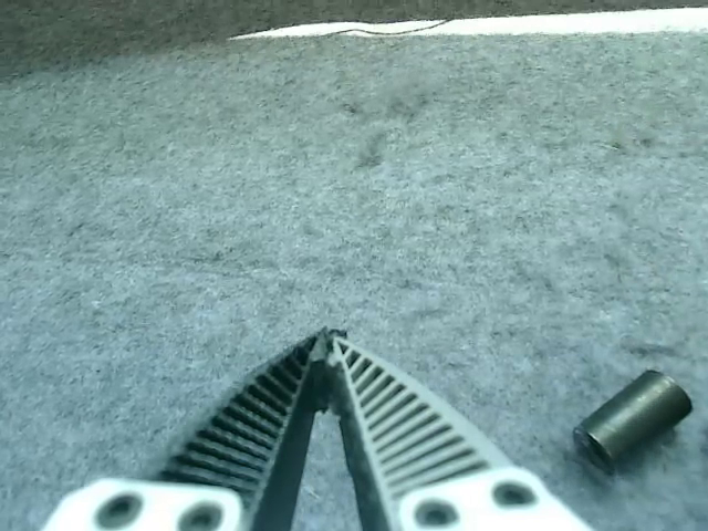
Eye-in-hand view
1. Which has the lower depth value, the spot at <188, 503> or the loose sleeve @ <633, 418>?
spot at <188, 503>
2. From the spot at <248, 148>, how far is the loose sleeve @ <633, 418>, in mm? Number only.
227
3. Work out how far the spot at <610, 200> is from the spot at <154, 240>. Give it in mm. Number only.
220
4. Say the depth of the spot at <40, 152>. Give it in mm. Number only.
317
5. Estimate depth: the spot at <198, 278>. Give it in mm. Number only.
237
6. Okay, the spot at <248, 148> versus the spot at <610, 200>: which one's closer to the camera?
spot at <610, 200>
